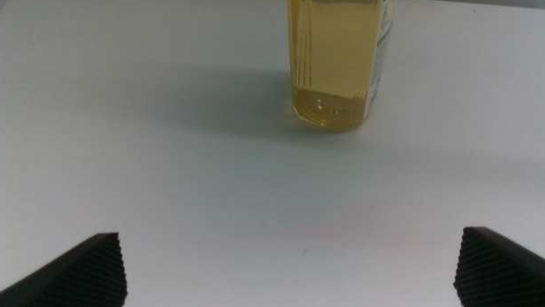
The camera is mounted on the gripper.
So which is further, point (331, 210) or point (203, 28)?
Point (203, 28).
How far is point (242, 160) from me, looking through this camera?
29.7 centimetres.
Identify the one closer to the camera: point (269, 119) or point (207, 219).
Point (207, 219).
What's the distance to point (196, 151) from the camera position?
30.4 centimetres.
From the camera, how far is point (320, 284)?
23.8 centimetres.
